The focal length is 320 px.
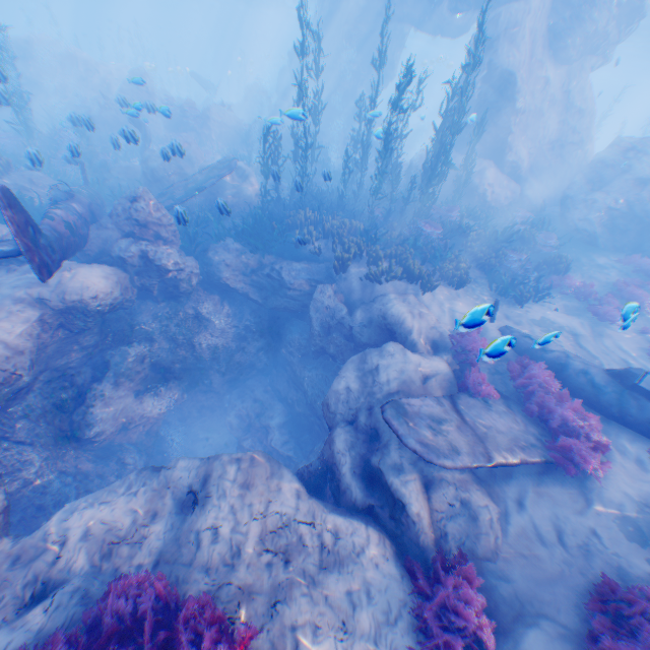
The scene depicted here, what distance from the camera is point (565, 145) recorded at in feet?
65.1

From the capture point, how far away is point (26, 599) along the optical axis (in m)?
5.10

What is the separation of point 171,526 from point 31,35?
37864 millimetres

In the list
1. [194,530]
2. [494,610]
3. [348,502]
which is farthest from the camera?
[348,502]

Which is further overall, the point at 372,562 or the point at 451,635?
the point at 372,562

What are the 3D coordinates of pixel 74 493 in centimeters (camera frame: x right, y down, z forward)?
(-655, 440, 851)

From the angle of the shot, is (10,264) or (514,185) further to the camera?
(514,185)

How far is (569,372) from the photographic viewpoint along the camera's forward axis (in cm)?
902

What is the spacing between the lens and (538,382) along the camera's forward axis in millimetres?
8617

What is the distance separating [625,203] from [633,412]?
47.0 feet

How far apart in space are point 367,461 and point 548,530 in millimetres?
3588

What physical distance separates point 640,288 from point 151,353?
20.1 metres

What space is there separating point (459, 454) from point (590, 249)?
15.9 m

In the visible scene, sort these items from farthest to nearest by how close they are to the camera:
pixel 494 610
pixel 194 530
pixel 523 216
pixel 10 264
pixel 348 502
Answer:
pixel 523 216 → pixel 10 264 → pixel 348 502 → pixel 194 530 → pixel 494 610

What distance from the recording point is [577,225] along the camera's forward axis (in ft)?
55.1

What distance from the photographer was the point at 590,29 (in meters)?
17.2

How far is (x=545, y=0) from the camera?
16859 millimetres

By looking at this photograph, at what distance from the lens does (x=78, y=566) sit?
17.9ft

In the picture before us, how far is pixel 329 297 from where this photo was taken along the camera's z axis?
37.8 feet

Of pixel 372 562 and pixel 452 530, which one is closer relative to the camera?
pixel 372 562

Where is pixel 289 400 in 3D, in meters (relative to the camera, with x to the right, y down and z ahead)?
(-1.47, 3.18, 13.68)

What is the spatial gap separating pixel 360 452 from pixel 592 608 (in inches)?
174

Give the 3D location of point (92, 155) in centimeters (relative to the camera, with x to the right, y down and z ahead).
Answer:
(-1425, -1038, 1995)
